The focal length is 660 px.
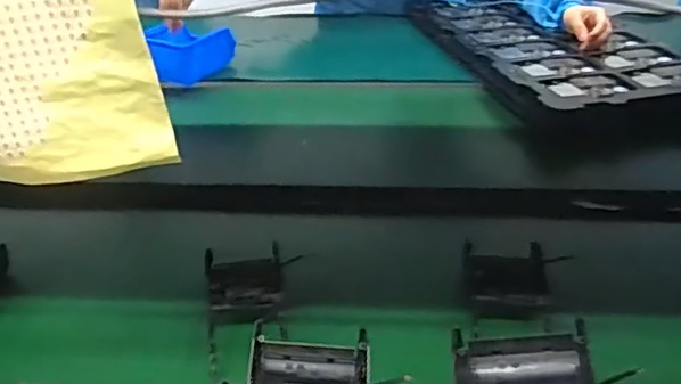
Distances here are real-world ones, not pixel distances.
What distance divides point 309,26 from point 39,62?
1.070 meters

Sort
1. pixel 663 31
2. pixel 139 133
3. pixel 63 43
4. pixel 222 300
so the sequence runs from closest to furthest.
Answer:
pixel 63 43 → pixel 139 133 → pixel 222 300 → pixel 663 31

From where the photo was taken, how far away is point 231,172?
1.015 meters

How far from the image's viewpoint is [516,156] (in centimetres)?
95.4

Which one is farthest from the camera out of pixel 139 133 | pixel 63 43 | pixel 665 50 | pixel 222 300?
pixel 665 50

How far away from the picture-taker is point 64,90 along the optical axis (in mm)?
390

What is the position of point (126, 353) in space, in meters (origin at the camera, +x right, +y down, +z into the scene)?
(-0.200, 0.151, 0.613)

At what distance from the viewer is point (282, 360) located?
450 mm

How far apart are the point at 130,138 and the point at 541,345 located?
0.287m

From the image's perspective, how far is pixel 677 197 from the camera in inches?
35.55

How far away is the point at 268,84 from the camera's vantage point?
107.6cm

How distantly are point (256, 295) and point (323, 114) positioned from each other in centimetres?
45.5

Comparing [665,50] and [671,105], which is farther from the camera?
[665,50]

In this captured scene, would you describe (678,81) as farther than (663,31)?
No

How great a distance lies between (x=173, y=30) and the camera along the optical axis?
1.043m

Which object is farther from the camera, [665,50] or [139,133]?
[665,50]

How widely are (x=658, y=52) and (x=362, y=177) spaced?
0.545 meters

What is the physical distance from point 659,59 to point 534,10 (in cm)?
24.3

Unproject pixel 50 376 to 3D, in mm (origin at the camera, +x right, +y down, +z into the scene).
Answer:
(-263, 167, 591)

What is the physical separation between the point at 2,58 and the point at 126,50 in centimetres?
7.3

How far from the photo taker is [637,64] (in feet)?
3.485

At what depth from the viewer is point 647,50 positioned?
1113 millimetres

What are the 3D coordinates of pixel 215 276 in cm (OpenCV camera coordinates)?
(-12.5, 8.4, 65.6)
